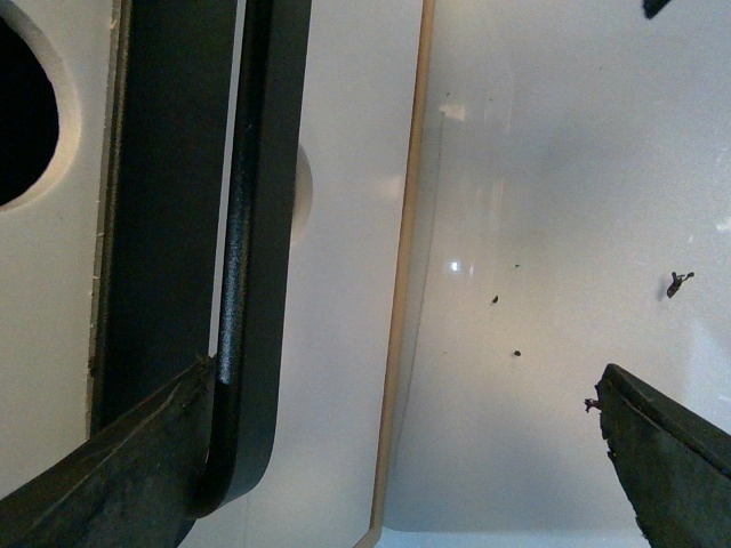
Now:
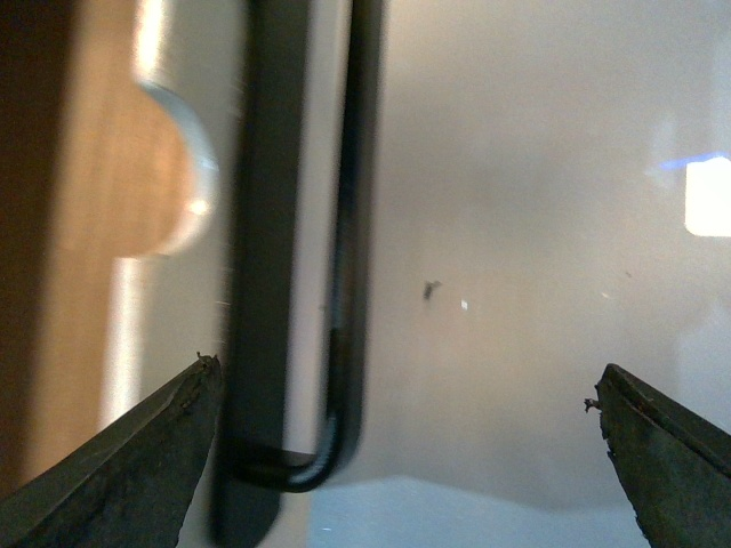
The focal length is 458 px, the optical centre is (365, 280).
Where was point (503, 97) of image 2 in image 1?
out of view
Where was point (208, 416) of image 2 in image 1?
on the gripper
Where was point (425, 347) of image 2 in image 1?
[659, 355]
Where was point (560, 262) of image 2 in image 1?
out of view
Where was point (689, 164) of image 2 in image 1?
out of view
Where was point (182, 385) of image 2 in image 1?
on the gripper
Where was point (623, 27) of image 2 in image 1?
out of view
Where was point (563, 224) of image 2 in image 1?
out of view
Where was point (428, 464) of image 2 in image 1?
hidden
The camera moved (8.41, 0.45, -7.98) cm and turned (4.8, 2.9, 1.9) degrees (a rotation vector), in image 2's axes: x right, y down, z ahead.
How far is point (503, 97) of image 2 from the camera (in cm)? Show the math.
Match in image 1: out of view, so can't triangulate
Depth ≈ 27.6 cm
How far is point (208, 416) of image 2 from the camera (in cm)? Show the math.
Match in image 1: it moves with the camera, so can't triangulate
Depth ≈ 9.4 cm
